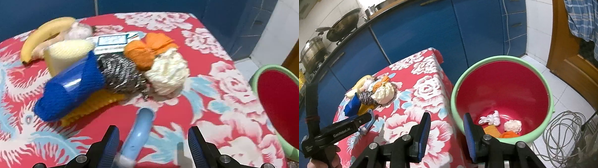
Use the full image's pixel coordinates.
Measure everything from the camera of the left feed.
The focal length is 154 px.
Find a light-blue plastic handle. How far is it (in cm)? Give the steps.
Position in the image: (140, 136)
Edges: (125, 138), (143, 147)
Size in pixels = √((143 − 125)² + (147 − 138)²) = 20 px
Physical size ≈ 1.9 cm
Distance from the camera = focal length × physical size / size in pixels = 154 × 1.9 / 20 = 14.6 cm
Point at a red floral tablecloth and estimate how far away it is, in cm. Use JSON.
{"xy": [208, 78], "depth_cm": 22.8}
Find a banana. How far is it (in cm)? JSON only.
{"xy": [44, 36], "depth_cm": 23.2}
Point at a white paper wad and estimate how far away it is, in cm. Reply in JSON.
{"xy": [168, 73], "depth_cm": 16.4}
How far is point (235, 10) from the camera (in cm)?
68.2
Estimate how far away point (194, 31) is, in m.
0.315
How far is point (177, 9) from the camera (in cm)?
56.3
